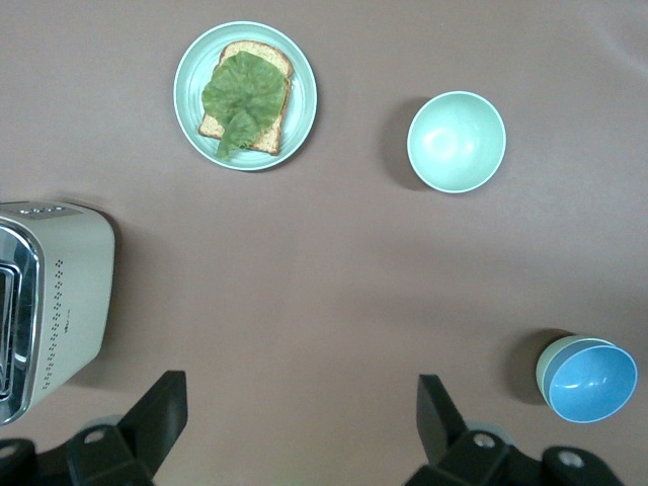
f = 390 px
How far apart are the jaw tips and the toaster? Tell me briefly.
Distance from the claw tips to the toaster is estimated at 0.426 metres.
